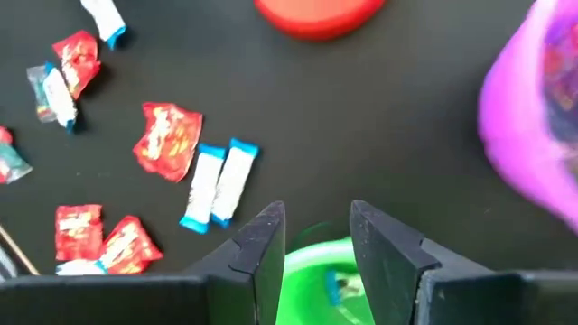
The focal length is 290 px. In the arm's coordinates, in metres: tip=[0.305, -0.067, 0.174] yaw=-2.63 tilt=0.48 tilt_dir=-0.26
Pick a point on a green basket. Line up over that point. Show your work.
Green basket: pixel (315, 276)
Spot straight below the gripper: (372, 176)
Offset right in the picture ≈ -0.049 m
Offset up in the picture ≈ -0.097 m
Picture right, in the arm's axes = (cos(yaw), sin(yaw)) = (cos(-2.63), sin(-2.63)) = (-0.872, -0.490)
Picture up, in the arm's axes = (-sin(yaw), cos(yaw)) = (0.490, -0.872)
Move = offset right × picture right + offset up × picture up = -0.049 × (-0.872, -0.490) + (-0.097) × (0.490, -0.872) = (-0.005, 0.109) m
New position = tip + move = (0.305, -0.067) + (-0.005, 0.109) = (0.300, 0.042) m
Distance to move = √((-0.005)² + 0.109²) = 0.109 m
Lined up before the move (within 0.02 m)? 0.109 ≥ 0.02, so no
